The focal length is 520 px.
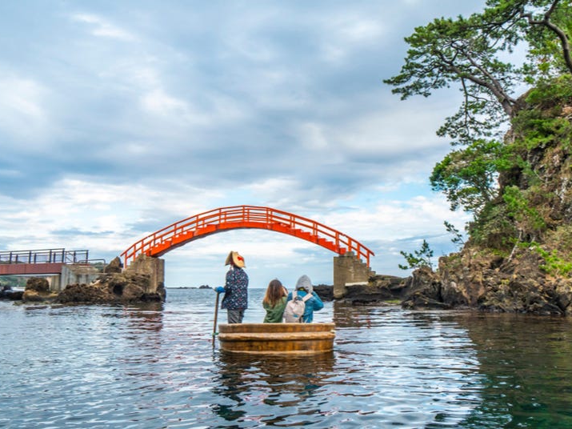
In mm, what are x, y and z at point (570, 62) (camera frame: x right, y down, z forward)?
(9317, -4999, 17168)

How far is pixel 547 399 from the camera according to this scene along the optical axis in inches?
219

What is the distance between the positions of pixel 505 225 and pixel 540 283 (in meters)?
6.14

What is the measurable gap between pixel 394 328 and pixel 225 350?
21.8 feet

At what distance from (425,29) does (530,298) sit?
14429 mm

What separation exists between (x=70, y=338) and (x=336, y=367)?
7.88 metres

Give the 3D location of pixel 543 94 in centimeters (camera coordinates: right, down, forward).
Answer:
(1182, -549, 2402)

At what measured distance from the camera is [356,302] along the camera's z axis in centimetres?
3355

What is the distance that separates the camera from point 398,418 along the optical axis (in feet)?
16.3

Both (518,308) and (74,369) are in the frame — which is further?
(518,308)

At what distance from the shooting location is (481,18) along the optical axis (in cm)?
2071

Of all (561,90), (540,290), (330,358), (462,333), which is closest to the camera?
(330,358)

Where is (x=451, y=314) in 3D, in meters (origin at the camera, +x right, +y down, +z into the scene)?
(6.18, 3.75, 19.55)

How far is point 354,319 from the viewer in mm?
19006

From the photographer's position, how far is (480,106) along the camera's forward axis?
1195 inches

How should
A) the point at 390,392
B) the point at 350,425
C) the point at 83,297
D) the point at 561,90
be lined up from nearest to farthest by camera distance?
the point at 350,425, the point at 390,392, the point at 561,90, the point at 83,297

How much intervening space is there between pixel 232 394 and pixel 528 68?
2720 cm

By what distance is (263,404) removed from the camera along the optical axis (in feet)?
18.3

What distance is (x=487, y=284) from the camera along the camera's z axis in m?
22.1

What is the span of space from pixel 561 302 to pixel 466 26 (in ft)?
39.5

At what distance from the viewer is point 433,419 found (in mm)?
4924

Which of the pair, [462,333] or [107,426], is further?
[462,333]

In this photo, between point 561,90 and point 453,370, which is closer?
point 453,370
